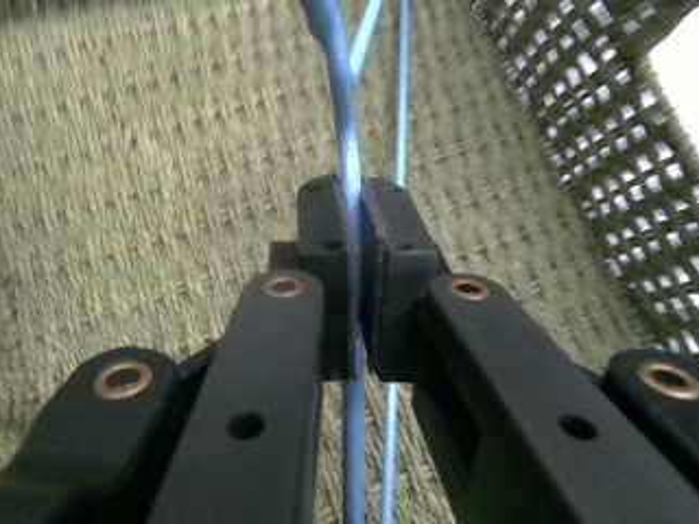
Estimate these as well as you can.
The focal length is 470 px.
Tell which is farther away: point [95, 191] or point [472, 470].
point [95, 191]
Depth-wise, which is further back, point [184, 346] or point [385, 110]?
point [385, 110]
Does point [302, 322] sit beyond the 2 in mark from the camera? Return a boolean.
true
